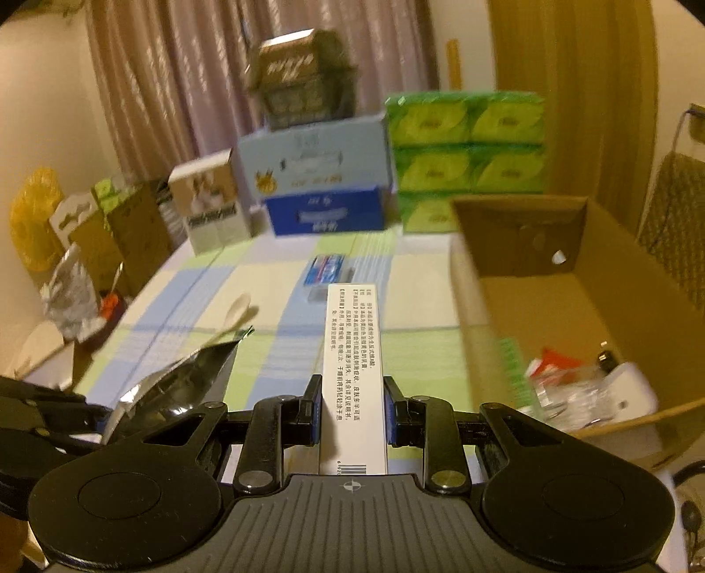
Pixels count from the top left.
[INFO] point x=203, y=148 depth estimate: 144.2 centimeters.
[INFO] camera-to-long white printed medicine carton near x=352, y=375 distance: 12.5 centimeters.
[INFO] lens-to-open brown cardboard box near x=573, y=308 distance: 37.8 centimeters.
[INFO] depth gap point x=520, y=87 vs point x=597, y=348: 21.4 centimeters.
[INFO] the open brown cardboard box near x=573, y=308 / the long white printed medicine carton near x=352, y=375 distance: 39.5 centimeters.
